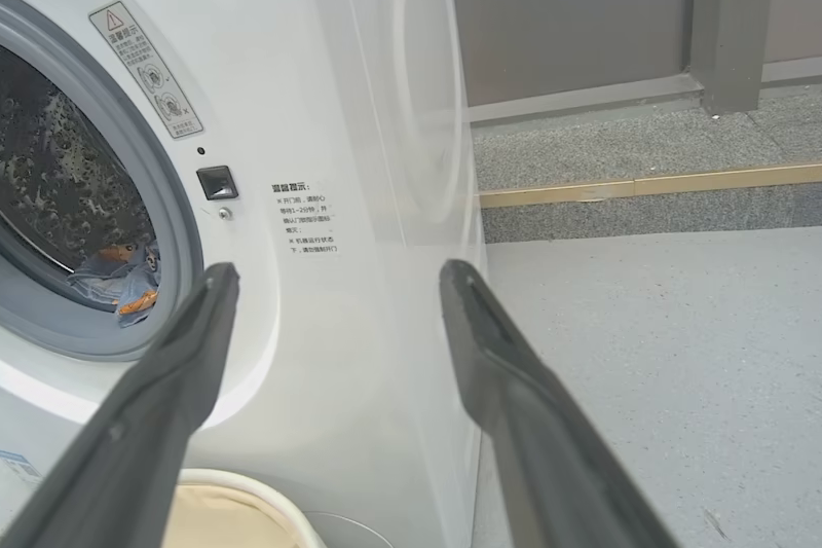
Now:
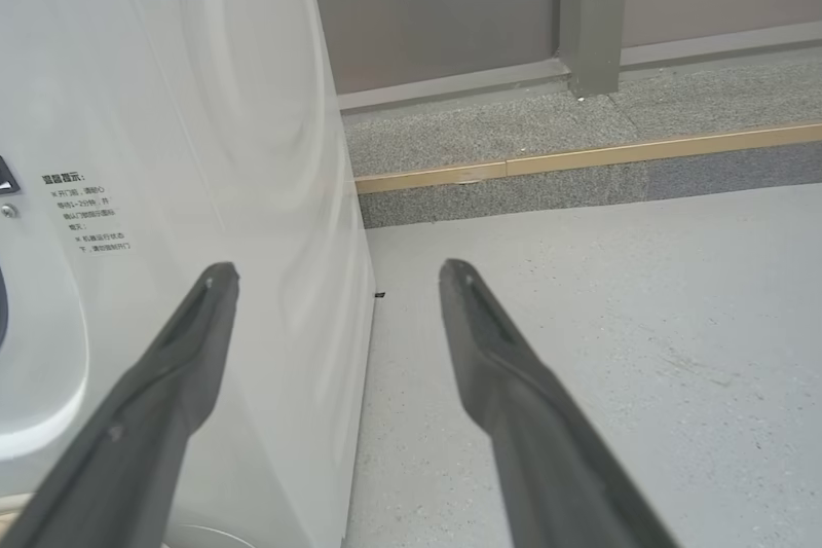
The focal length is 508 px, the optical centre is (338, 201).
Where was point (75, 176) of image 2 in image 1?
[301, 186]
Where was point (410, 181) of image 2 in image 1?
[528, 198]
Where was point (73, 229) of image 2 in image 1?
[289, 232]
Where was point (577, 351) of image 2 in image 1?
[716, 382]
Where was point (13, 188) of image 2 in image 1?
[233, 194]
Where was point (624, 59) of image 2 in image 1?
[765, 75]
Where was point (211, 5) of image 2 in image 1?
[397, 33]
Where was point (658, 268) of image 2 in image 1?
[806, 301]
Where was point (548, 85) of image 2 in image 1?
[677, 102]
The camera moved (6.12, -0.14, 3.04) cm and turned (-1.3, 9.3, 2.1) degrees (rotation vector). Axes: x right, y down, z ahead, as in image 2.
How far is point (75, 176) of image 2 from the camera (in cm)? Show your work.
Same point in image 1: (301, 186)
Lens distortion: small
Corrected for the turn = (301, 186) rotated by (1.3, -9.3, -2.1) degrees = (216, 177)
Shift in x = 216 - 75 = 141 px
Pixels from centre = 216 - 338 = -122 px
Depth = (focal length * move right - pixels from centre * move ahead) / shift = (508 * 6.12 - (-122) * 3.04) / 141 = (3108.96 - (-370.88)) / 141 = 3479.84 / 141 = 24.7 cm
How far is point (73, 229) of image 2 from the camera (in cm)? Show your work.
Same point in image 1: (289, 232)
Lens distortion: small
Corrected for the turn = (289, 232) rotated by (1.3, -9.3, -2.1) degrees = (205, 225)
Shift in x = 205 - 73 = 132 px
Pixels from centre = 205 - 338 = -133 px
Depth = (focal length * move right - pixels from centre * move ahead) / shift = (508 * 6.12 - (-133) * 3.04) / 132 = (3108.96 - (-404.32)) / 132 = 3513.28 / 132 = 26.6 cm
